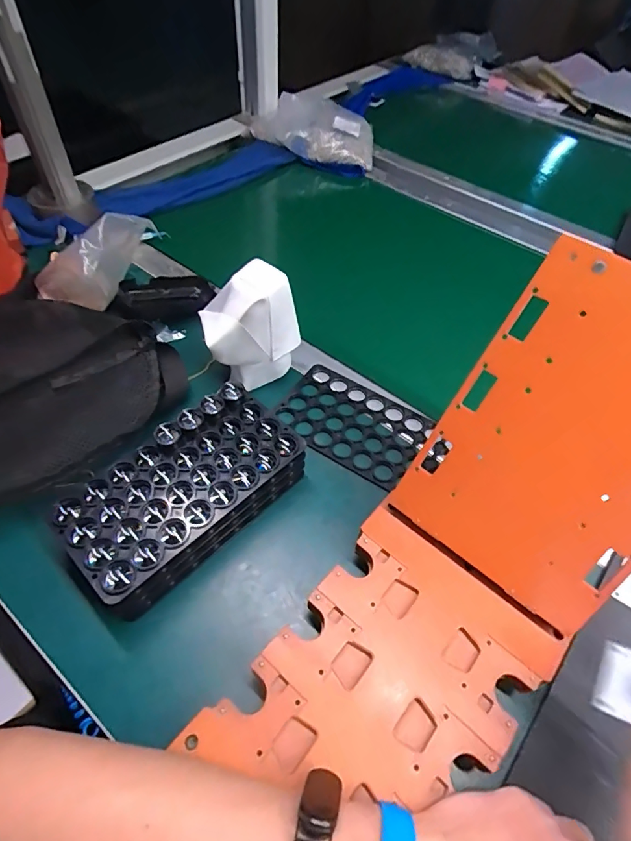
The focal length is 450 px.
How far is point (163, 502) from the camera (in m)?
0.36
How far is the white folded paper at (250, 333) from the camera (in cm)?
47.0
